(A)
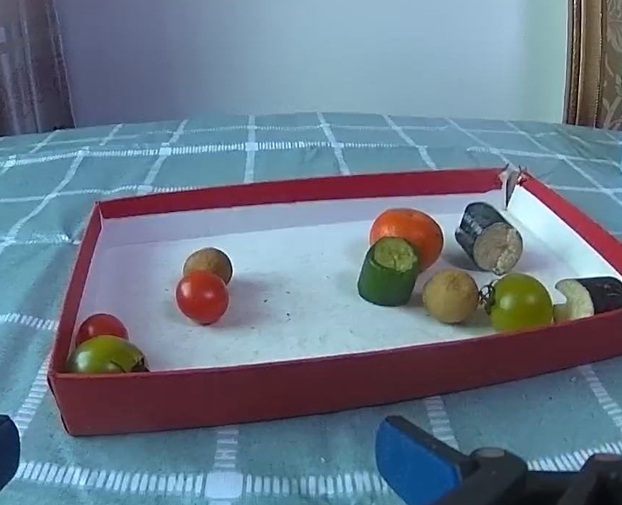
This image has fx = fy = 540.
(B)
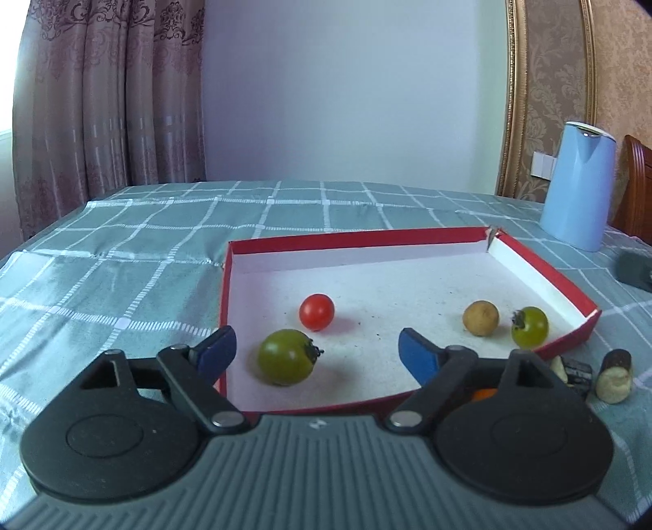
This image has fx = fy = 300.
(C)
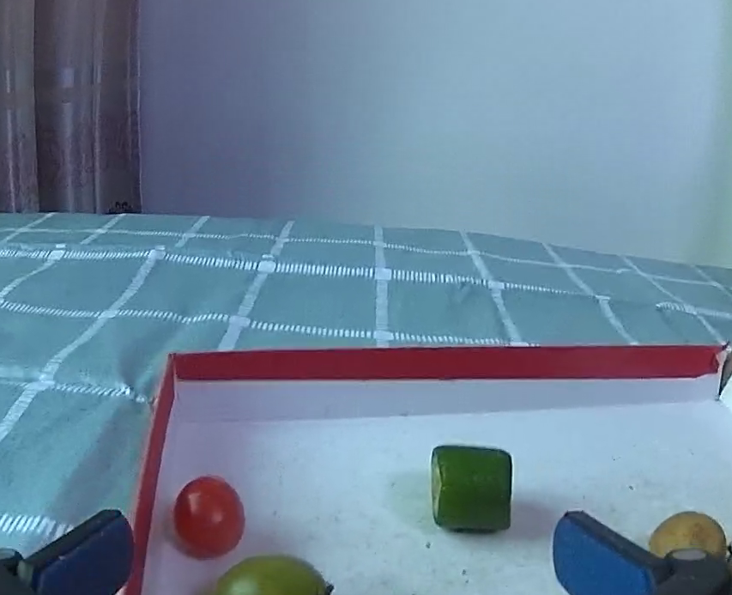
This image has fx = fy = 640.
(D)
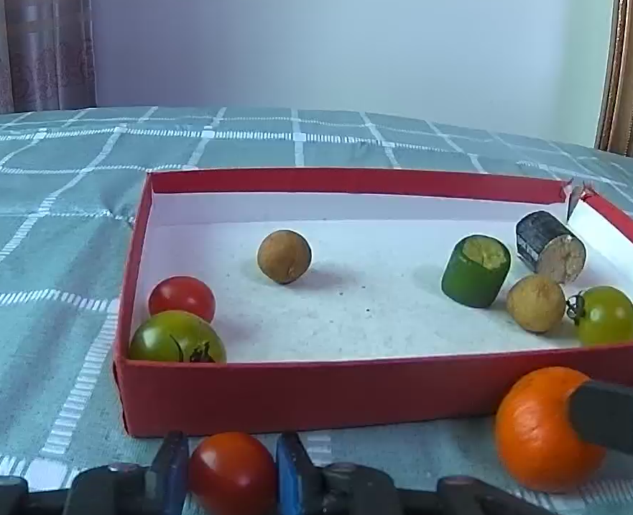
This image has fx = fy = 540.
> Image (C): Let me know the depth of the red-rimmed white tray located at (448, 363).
about 312 mm
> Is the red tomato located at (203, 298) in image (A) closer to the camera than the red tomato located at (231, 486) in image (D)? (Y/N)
N
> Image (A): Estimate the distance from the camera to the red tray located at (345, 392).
about 216 mm
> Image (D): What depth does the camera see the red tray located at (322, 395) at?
about 173 mm
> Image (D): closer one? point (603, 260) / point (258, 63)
point (603, 260)
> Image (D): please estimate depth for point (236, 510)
about 132 mm
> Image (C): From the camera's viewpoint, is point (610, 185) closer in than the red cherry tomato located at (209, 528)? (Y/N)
N
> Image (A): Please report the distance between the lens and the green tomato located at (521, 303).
about 261 mm
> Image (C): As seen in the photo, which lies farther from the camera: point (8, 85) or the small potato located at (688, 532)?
point (8, 85)
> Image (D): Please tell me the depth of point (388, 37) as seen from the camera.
about 1126 mm
